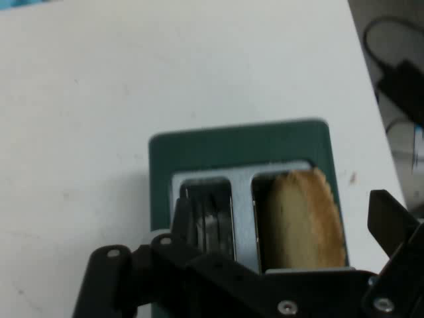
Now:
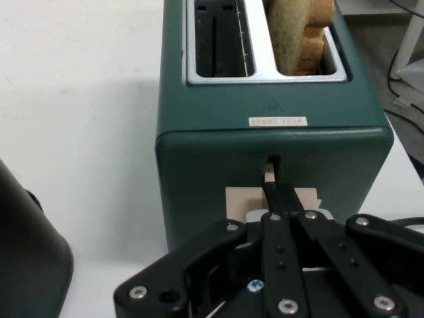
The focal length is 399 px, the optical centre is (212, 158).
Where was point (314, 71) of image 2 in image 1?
out of view
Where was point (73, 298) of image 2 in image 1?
out of view
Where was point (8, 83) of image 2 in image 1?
[15, 185]
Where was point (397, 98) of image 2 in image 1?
out of view
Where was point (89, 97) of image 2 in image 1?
[96, 202]
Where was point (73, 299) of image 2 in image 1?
out of view
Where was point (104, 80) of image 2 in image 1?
[108, 176]
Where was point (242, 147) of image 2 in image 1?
out of view
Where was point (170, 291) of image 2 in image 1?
on the gripper
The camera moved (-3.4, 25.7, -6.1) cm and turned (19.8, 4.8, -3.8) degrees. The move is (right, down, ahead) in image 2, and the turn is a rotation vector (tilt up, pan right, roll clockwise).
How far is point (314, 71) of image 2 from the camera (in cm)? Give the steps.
Same point in image 1: out of view, so can't triangulate
Depth by eye ≈ 26.5 cm
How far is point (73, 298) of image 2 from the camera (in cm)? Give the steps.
Same point in image 1: out of view, so can't triangulate
Depth by eye ≈ 31.6 cm
